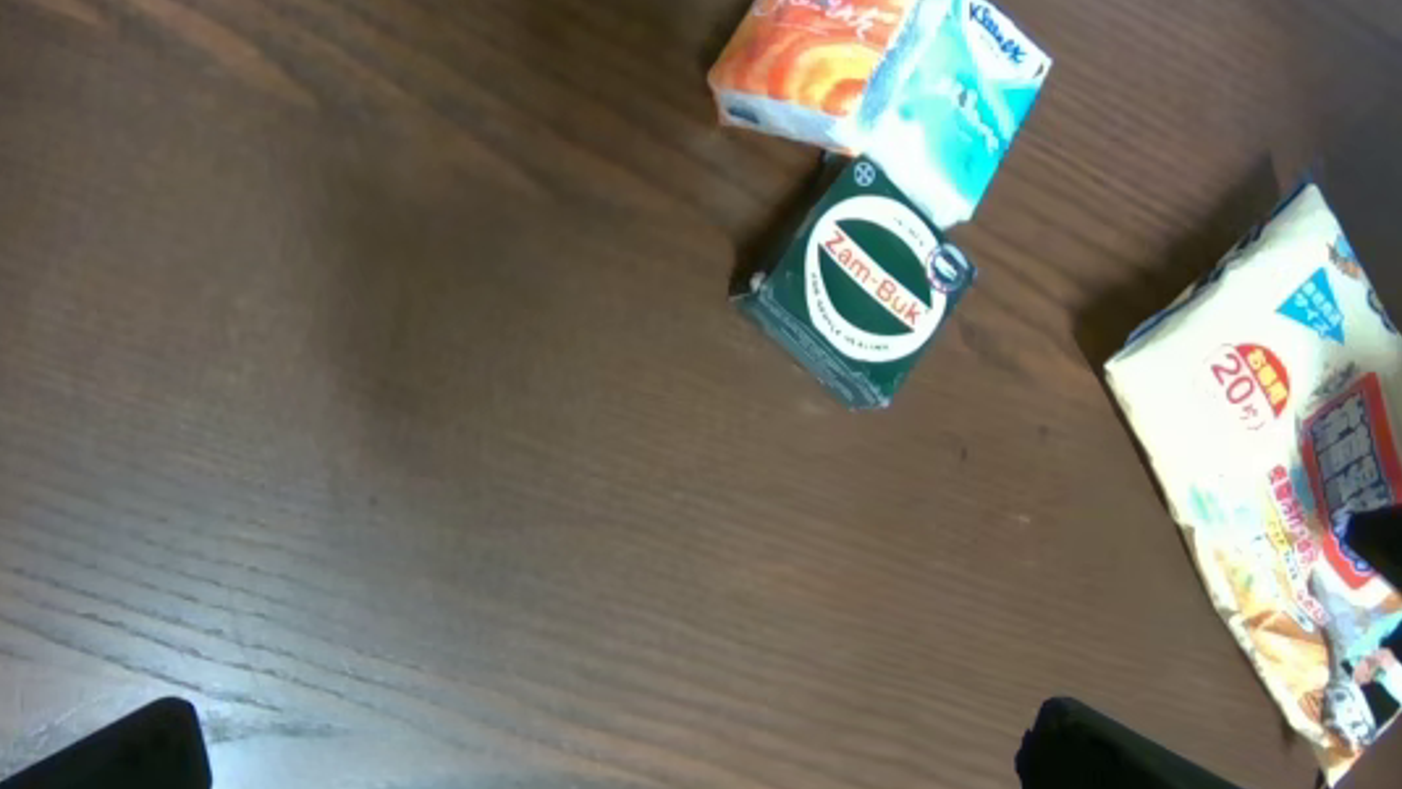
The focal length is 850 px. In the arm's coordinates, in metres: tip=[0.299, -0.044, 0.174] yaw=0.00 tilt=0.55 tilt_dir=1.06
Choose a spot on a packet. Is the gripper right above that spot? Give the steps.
Packet: pixel (852, 297)
Spot straight below the gripper: (433, 562)
Error right in the picture ≈ 0.133 m
Error up in the picture ≈ 0.089 m
Picture right, in the arm's axes = (cos(yaw), sin(yaw)) = (cos(0.00), sin(0.00)) = (1.000, 0.000)
Picture up, in the arm's axes = (-sin(yaw), cos(yaw)) = (0.000, 1.000)
Move = error right × picture right + error up × picture up = 0.133 × (1.000, 0.000) + 0.089 × (0.000, 1.000) = (0.133, 0.089) m
Goal = tip + move = (0.299, -0.044) + (0.133, 0.089) = (0.432, 0.045) m
Length of the move = √(0.133² + 0.089²) = 0.160 m
Lined up (within 0.02 m)? 0.160 ≥ 0.02, so no
